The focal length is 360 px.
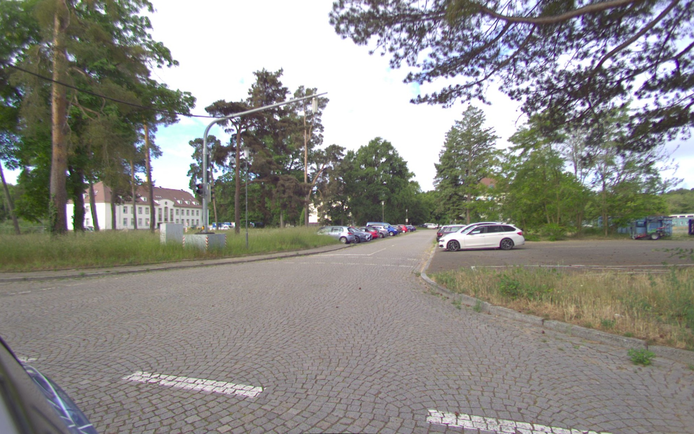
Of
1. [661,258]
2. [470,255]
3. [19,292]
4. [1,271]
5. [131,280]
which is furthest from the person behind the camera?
[470,255]

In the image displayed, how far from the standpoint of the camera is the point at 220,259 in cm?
1661

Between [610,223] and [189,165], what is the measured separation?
238 feet

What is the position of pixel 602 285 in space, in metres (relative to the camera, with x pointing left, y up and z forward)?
(-5.18, -1.35, 7.16)

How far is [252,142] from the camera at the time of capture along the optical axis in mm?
31895

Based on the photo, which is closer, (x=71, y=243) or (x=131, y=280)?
(x=131, y=280)

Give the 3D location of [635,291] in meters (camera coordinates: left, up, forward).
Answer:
(-5.34, -1.33, 6.55)

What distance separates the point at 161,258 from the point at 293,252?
747 centimetres

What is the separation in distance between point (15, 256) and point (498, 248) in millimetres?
21302

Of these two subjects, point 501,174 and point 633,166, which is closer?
point 633,166

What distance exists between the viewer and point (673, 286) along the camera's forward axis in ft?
22.4

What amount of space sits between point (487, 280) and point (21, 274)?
14.8m

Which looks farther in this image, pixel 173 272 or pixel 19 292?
pixel 173 272

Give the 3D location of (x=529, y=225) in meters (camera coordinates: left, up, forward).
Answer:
(-15.19, -0.76, 29.17)

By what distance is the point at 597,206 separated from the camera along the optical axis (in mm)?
27978

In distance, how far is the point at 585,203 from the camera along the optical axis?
2512 cm

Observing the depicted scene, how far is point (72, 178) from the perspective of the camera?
22739 mm

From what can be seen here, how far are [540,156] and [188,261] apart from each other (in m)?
23.0

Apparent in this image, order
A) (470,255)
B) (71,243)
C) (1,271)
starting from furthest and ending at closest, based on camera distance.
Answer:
1. (470,255)
2. (71,243)
3. (1,271)

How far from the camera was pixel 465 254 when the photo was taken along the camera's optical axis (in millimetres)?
19282

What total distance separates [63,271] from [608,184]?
36342 millimetres

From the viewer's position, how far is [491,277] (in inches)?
315

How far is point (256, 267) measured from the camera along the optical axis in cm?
1392
